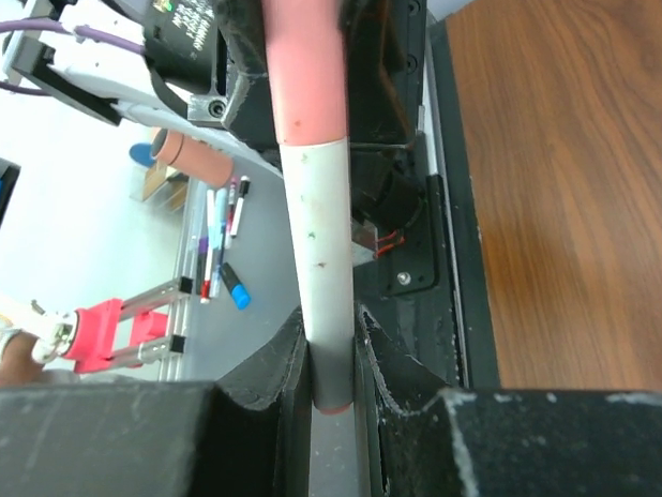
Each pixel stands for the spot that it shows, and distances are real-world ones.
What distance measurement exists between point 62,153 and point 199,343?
1.949 metres

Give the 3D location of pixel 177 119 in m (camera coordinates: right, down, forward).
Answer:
(-0.133, -0.112, 0.368)

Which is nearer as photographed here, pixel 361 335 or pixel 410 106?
pixel 361 335

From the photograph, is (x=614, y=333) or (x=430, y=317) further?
(x=430, y=317)

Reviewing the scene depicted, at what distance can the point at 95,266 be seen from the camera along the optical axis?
6.979 ft

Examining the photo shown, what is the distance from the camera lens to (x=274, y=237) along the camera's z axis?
0.645 metres

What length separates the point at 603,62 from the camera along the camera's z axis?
1.250ft

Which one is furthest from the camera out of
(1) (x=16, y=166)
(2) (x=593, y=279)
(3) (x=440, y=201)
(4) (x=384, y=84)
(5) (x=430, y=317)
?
(1) (x=16, y=166)

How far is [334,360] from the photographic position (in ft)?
0.372

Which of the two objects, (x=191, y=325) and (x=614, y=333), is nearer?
(x=614, y=333)

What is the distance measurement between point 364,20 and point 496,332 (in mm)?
350

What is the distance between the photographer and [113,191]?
2270 mm

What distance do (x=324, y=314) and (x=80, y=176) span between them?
97.28 inches

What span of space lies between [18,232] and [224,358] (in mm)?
1836

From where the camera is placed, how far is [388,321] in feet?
1.490

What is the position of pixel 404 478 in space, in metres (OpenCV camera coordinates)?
(0.009, 0.028, 0.050)

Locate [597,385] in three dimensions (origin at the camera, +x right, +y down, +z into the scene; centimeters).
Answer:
(20.0, 10.3, 30.8)

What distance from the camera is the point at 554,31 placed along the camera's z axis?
16.79 inches

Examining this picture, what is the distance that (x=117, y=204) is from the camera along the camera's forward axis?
2.272 m

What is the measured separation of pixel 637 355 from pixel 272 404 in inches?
13.19

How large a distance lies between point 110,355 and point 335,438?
60.5 centimetres

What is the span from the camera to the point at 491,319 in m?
0.382

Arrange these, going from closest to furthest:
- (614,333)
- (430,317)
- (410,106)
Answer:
(410,106), (614,333), (430,317)
